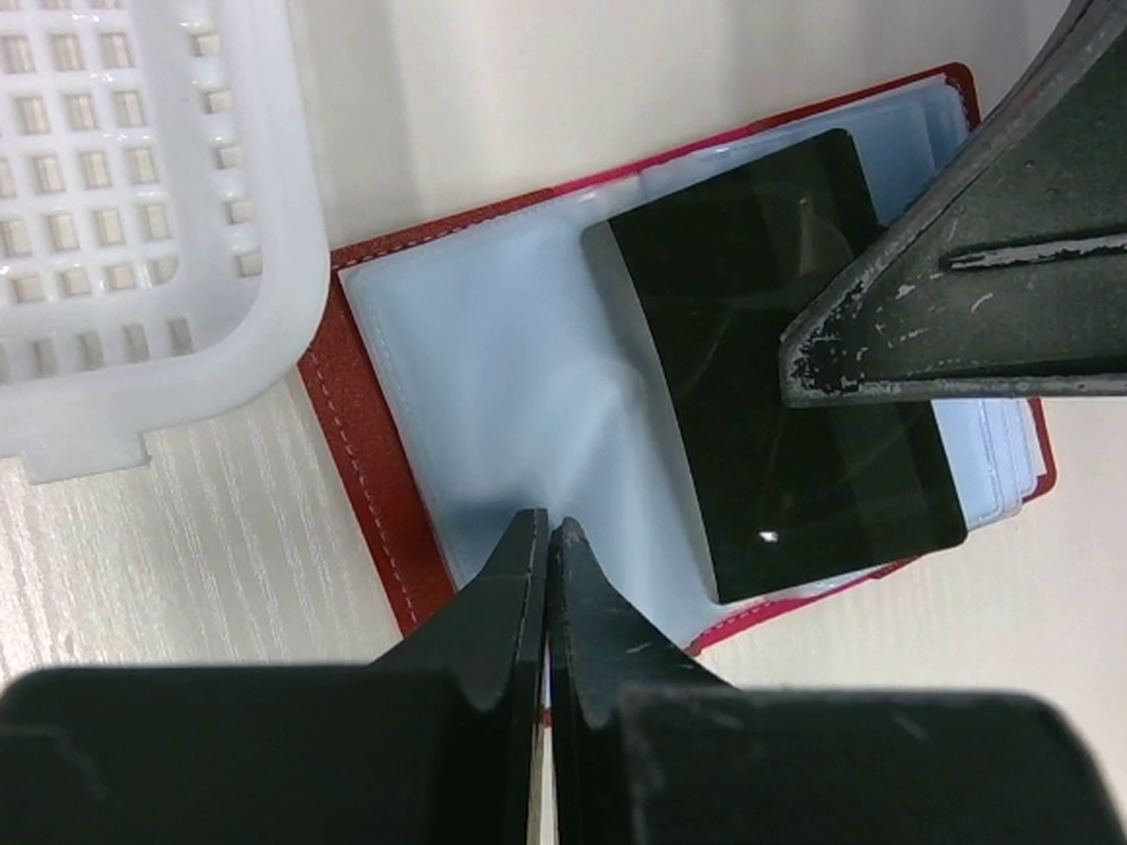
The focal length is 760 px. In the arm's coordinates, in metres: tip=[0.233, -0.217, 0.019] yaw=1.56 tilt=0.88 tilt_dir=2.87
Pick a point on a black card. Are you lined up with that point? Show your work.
Black card: at (813, 496)
Going straight down, the gripper lands at: (534, 532)
Offset right in the picture ≈ 0.056 m
Offset up in the picture ≈ 0.008 m
Picture right, in the arm's axes = (cos(yaw), sin(yaw)) = (cos(1.56), sin(1.56)) = (0.011, 1.000)
Picture up, in the arm's axes = (-sin(yaw), cos(yaw)) = (-1.000, 0.011)
Move = offset right × picture right + offset up × picture up = 0.056 × (0.011, 1.000) + 0.008 × (-1.000, 0.011) = (-0.007, 0.056) m
Goal = tip + move = (0.233, -0.217) + (-0.007, 0.056) = (0.226, -0.161) m
Length of the move = √((-0.007)² + 0.056²) = 0.056 m
Lined up (within 0.02 m)? 0.056 ≥ 0.02, so no
